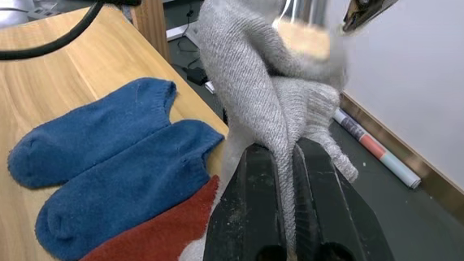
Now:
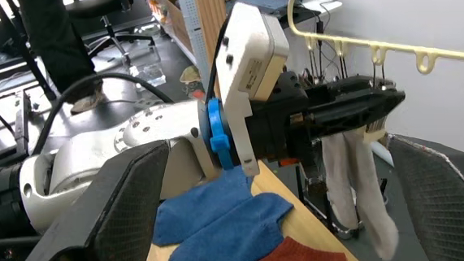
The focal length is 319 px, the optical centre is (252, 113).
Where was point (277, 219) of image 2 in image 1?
[202, 153]
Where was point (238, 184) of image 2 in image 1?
[152, 108]
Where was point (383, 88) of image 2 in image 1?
moved
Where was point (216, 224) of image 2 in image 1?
[118, 158]
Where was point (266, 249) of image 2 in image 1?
[186, 191]
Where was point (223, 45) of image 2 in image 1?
out of view
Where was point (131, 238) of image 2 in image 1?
on the gripper
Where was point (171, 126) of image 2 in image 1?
out of view
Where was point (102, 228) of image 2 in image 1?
on the gripper
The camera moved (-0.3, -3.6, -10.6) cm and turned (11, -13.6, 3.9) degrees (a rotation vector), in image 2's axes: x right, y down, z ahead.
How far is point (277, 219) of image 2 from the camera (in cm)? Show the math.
Same point in image 1: (202, 153)
Lens distortion: small
With the camera's turn undone = (202, 153) rotated by (-11, 13.6, -3.9) degrees = (283, 218)
Parallax in x = 283 - 277 = 6 px, too small to triangulate
Estimated depth ≈ 40.3 cm
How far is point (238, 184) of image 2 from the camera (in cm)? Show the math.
Same point in image 1: (152, 108)
Lens distortion: small
With the camera's turn undone = (152, 108) rotated by (-11, 13.6, -3.9) degrees = (232, 173)
Parallax in y = 173 - 184 = -11 px
Pixels from centre = 173 - 113 = 60 px
Depth = (focal length * move down - pixels from centre * move ahead) / parallax = (319 * (-3.6) - 60 * (-10.6)) / (-11) = (-1148.4 - (-636)) / (-11) = -512.4 / (-11) = 46.6 cm
